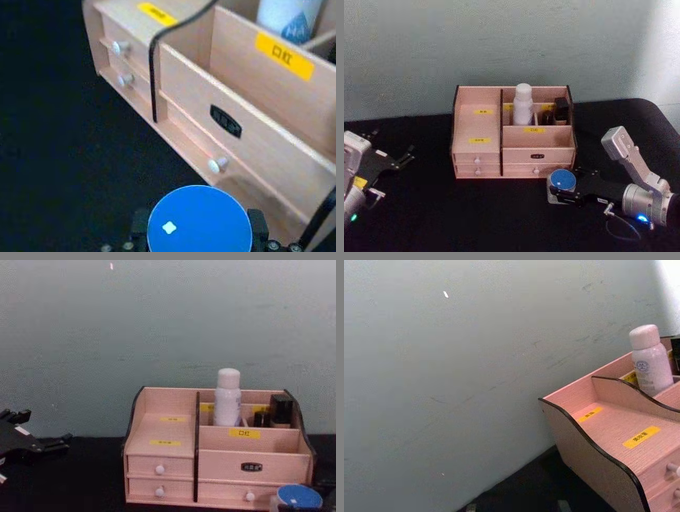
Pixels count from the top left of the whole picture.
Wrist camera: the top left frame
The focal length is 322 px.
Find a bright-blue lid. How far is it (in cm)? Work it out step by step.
Position in the image: (199, 232)
Opposite edges: (147, 235), (252, 235)
Size in pixels = 252 − 147 = 105 px
Physical size ≈ 4.6 cm
Distance = focal length × physical size ÷ size in pixels = 322 × 4.6 ÷ 105 = 14.1 cm
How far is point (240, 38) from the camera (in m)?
0.254
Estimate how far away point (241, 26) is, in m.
0.247
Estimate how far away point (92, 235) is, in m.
0.232
